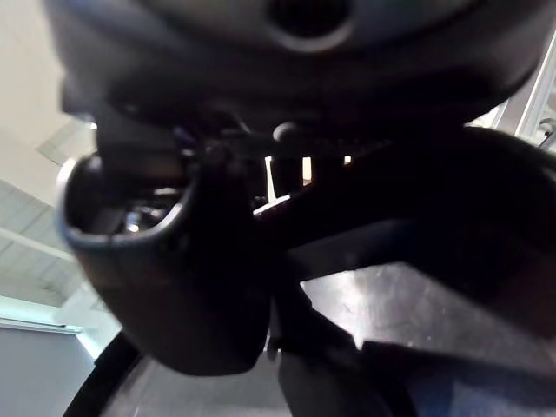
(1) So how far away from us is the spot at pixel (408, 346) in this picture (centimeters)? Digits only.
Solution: 7.7
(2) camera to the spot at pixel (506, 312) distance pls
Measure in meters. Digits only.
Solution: 0.072
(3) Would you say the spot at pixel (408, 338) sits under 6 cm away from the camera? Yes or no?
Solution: no
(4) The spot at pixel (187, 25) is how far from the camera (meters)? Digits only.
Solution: 0.039
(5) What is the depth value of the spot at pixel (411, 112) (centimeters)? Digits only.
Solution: 5.4
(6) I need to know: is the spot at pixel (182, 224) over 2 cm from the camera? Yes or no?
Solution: yes
